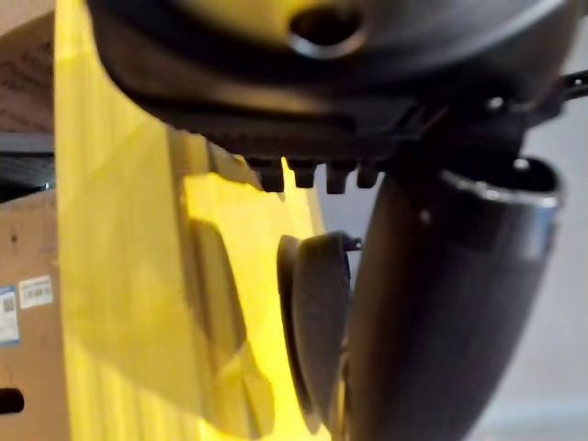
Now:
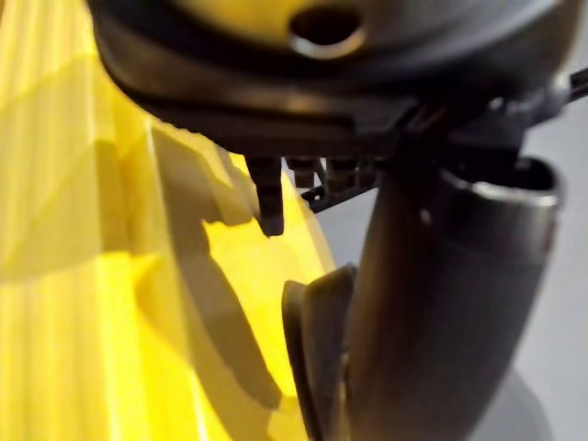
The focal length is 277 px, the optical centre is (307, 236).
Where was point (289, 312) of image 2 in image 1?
[282, 260]
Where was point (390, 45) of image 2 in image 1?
on the gripper
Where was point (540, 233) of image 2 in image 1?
on the gripper
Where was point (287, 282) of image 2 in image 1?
[282, 236]
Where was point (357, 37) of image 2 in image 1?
on the gripper
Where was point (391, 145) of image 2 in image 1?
on the gripper
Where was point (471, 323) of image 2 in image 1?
on the gripper
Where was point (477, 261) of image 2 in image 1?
on the gripper
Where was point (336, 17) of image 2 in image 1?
on the gripper
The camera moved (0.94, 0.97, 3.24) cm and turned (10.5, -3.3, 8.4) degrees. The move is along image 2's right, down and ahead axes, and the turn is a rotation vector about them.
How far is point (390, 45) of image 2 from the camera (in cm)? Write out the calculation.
Same point in image 1: it moves with the camera, so can't triangulate
Estimated depth ≈ 3.9 cm
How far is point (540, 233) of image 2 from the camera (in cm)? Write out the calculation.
Same point in image 1: it moves with the camera, so can't triangulate
Estimated depth ≈ 4.1 cm
